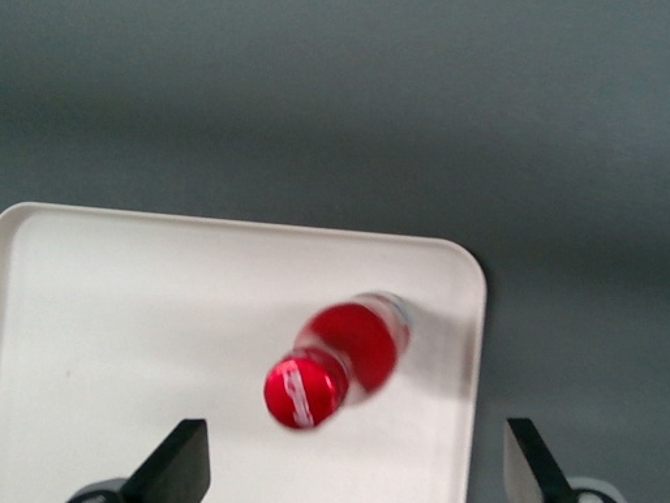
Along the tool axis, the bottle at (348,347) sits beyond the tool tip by 7 centimetres.
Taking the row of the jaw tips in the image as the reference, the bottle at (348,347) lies above it.
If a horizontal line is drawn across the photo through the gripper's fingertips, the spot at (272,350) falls above it.
